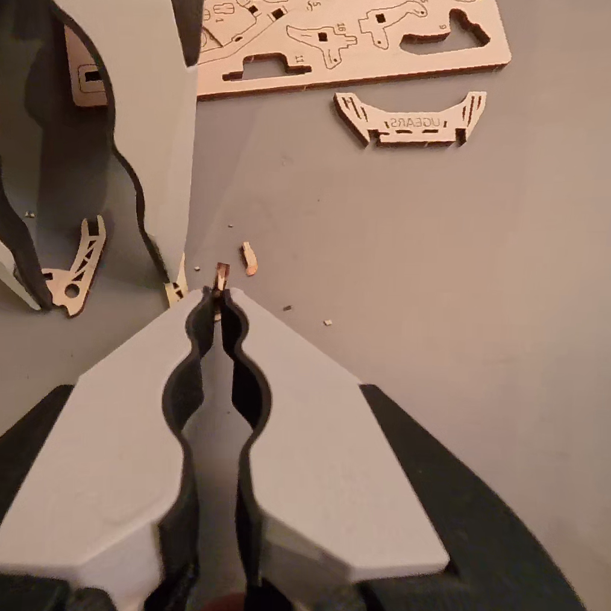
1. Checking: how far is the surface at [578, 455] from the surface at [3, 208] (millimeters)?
199 mm
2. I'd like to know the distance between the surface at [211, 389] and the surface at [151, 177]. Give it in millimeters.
69 mm
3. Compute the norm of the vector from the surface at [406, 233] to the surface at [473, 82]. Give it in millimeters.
70 mm
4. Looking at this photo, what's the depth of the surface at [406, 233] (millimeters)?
187 mm
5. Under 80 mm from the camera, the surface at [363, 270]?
No
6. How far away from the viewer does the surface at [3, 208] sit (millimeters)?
126 mm
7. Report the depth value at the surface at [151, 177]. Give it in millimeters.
125 mm
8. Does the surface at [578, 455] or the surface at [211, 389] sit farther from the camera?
The surface at [578, 455]
